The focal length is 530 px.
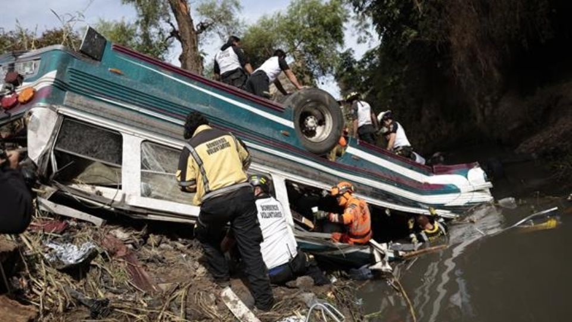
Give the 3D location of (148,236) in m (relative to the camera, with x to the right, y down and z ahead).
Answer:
(-1.29, 0.71, 4.92)

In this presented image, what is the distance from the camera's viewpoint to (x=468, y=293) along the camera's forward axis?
4301 mm

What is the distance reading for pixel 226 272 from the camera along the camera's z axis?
4473mm

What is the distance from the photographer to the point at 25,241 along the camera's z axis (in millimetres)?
4148

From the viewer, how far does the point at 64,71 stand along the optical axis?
4.37m

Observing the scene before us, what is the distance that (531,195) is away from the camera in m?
7.67

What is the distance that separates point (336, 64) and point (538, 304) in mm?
21424

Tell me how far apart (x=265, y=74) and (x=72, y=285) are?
3.40 meters

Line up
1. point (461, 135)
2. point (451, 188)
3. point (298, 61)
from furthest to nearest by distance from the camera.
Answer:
point (298, 61), point (461, 135), point (451, 188)

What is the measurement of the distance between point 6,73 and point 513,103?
431 inches

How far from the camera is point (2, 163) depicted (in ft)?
9.20

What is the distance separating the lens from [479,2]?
1007 centimetres

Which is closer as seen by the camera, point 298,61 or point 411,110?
point 411,110

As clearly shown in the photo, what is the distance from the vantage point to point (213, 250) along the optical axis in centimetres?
444

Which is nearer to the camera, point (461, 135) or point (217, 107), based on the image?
point (217, 107)

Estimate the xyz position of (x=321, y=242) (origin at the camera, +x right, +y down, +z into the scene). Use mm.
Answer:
(361, 828, 5352)

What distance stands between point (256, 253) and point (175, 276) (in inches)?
36.5

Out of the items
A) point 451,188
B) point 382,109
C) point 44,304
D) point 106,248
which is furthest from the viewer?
point 382,109

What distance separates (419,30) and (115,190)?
33.5 feet

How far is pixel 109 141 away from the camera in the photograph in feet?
15.1

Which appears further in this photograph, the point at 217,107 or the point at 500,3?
the point at 500,3

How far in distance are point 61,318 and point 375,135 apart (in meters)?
5.78

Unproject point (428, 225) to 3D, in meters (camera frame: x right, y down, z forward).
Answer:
(1.93, 0.87, 7.13)
